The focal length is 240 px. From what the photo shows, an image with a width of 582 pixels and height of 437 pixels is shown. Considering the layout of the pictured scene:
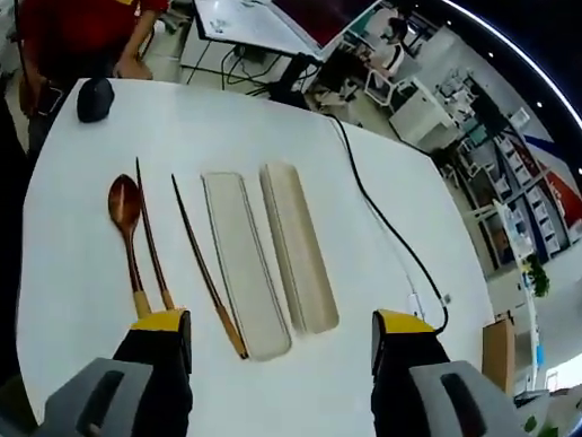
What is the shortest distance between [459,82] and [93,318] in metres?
6.134

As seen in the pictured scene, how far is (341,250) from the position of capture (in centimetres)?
36.1

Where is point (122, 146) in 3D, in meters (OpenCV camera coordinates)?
(-0.224, -0.095, 0.251)

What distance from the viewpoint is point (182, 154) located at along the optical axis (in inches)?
11.65

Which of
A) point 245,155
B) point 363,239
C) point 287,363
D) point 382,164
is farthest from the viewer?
point 382,164

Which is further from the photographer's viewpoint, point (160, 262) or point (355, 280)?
point (355, 280)

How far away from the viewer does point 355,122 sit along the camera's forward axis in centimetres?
240.5

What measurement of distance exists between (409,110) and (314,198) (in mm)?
3375

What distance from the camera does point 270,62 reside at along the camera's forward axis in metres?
1.919

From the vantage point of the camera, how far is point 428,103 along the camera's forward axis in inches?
104.15

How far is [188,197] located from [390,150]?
60.6 centimetres

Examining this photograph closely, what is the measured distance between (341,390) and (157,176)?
1.182ft

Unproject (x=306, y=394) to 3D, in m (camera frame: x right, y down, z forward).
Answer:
(0.021, 0.208, 0.225)

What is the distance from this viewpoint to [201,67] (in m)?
1.615

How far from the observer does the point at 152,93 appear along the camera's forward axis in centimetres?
31.6

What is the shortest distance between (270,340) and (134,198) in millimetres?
217

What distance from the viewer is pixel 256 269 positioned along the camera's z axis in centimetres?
27.5

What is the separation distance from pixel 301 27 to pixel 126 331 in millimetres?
646

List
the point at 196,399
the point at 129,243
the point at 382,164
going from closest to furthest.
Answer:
the point at 196,399 < the point at 129,243 < the point at 382,164

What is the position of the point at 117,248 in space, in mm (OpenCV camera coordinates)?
(-179, 34, 200)

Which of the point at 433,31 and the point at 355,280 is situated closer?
the point at 355,280

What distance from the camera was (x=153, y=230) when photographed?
232 millimetres

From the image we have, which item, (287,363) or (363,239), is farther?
(363,239)
